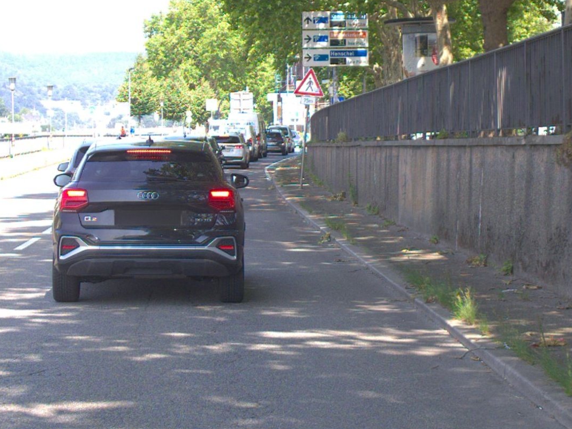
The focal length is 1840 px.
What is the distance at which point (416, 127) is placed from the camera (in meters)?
31.5

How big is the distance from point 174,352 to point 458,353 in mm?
2038

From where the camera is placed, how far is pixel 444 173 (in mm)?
26202

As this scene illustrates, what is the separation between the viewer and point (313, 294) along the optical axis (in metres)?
18.0

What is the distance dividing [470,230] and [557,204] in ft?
19.2

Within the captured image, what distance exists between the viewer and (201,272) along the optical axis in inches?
642

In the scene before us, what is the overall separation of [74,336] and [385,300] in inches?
168

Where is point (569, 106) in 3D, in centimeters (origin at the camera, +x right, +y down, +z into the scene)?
(272, -103, 1775)

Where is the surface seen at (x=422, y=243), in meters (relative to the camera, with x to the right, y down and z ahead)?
(1.85, 0.39, 24.99)

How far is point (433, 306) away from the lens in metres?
16.4

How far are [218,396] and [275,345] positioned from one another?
8.86ft

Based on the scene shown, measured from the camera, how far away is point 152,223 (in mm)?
16175

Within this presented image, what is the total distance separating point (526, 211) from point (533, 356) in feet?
23.7

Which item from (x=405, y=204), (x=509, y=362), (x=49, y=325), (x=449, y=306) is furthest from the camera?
(x=405, y=204)

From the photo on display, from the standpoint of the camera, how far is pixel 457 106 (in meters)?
26.1

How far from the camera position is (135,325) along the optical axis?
14.9 m

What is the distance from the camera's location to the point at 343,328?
1482 cm

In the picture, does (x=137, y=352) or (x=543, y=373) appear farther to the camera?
(x=137, y=352)

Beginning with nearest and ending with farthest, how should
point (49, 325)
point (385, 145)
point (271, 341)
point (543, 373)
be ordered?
point (543, 373) < point (271, 341) < point (49, 325) < point (385, 145)

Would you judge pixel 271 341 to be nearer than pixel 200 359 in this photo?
No

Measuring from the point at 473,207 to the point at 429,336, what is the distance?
353 inches

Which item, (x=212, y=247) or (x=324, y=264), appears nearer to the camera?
(x=212, y=247)

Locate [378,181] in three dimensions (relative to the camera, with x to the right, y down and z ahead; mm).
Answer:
(1858, -652, 37015)
